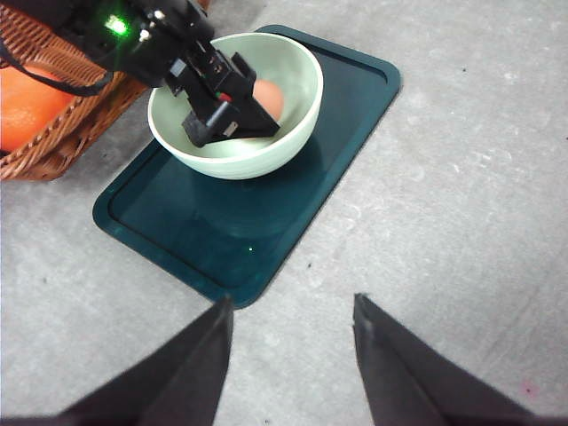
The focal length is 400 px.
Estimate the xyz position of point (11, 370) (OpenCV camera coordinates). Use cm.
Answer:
(-19.7, 11.2, 28.3)

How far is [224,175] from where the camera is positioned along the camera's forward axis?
0.962 ft

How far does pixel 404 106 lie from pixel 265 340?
0.23 metres

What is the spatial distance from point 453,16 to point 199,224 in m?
0.33

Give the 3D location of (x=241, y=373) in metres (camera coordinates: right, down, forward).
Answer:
(-0.033, 0.108, 0.269)

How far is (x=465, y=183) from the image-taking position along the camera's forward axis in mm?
321

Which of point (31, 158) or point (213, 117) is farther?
point (31, 158)

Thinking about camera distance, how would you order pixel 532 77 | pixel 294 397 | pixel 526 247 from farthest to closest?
pixel 532 77, pixel 526 247, pixel 294 397

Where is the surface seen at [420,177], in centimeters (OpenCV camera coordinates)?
(10.5, -2.8, 32.7)

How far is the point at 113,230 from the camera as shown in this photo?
323 mm

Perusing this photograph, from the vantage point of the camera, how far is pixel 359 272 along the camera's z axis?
29.4 centimetres

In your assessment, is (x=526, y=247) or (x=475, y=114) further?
(x=475, y=114)

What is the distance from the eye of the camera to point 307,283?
0.964 ft

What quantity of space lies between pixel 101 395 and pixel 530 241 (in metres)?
0.30

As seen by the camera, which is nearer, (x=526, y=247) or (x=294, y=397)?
(x=294, y=397)

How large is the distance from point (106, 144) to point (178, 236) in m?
0.13

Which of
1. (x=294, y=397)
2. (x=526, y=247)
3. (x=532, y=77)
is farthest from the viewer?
(x=532, y=77)

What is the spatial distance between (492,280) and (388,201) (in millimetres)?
92

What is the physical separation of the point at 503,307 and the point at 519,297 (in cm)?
1.4

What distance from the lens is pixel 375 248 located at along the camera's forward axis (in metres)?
0.30

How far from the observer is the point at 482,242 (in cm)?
29.7

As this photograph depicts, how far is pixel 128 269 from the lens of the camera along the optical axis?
0.31 metres

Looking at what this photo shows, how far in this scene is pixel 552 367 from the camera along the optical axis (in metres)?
0.25
